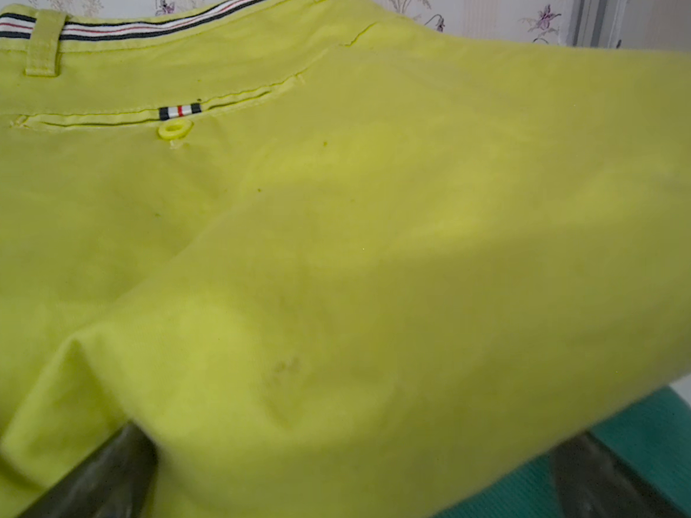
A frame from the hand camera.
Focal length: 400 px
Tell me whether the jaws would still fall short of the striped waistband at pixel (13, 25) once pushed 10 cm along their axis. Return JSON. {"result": true}
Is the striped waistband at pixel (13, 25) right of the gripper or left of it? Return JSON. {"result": "left"}
